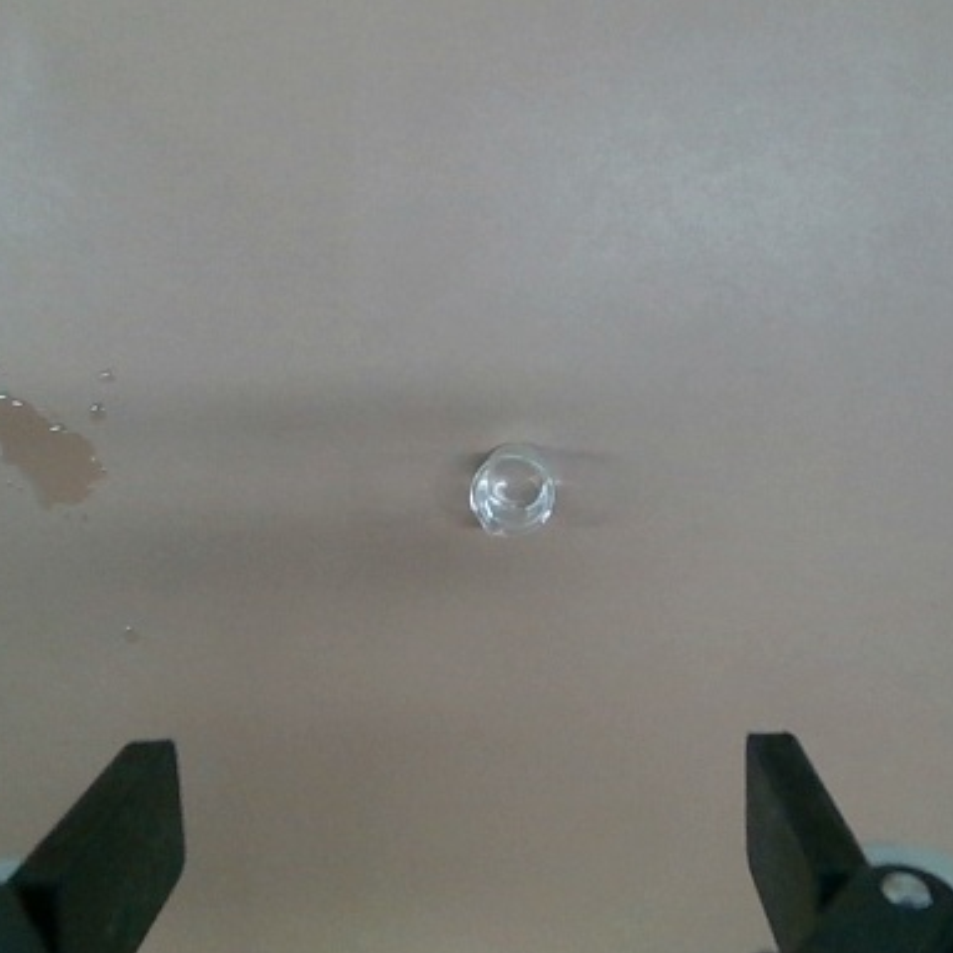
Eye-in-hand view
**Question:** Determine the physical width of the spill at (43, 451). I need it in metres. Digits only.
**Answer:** 0.045

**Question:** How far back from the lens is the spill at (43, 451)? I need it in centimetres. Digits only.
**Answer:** 64.2

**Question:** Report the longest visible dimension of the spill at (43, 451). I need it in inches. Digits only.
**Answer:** 3.5

